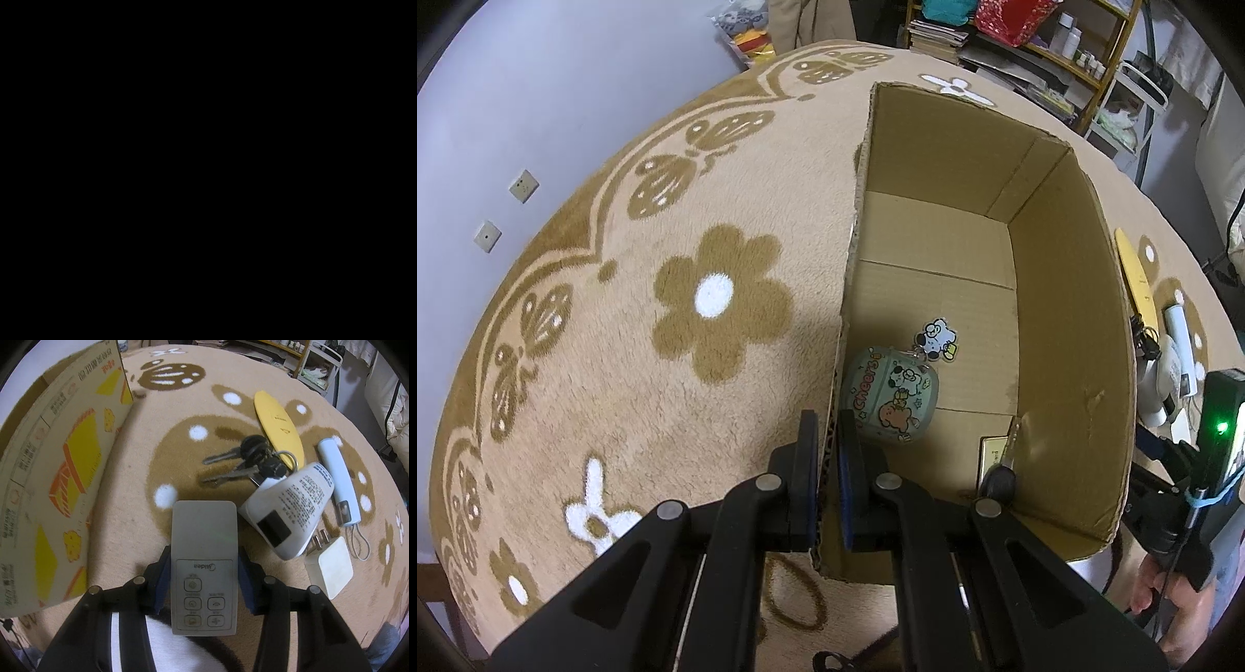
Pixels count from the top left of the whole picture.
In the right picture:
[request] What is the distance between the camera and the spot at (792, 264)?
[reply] about 0.23 m
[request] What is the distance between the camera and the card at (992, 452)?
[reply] about 0.19 m
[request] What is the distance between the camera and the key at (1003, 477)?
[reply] about 0.18 m
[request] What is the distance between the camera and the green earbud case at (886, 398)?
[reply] about 0.17 m
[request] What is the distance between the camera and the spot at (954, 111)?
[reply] about 0.15 m
